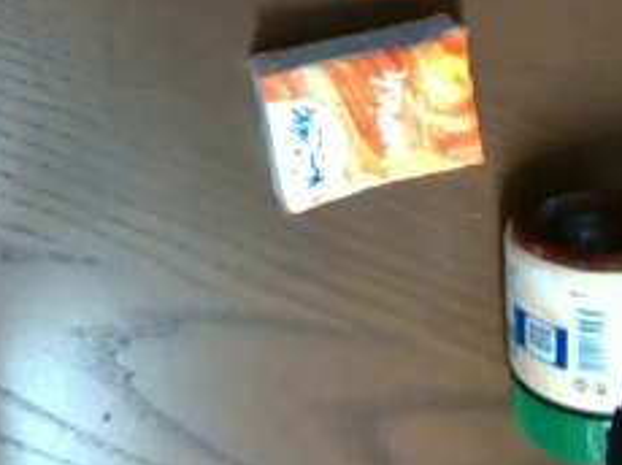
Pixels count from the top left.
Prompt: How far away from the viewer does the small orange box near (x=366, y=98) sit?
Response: 29.3 cm

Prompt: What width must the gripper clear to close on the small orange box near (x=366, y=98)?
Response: 7.1 cm

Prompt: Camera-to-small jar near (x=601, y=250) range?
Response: 30.2 cm

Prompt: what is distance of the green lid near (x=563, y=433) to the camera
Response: 32.1 cm

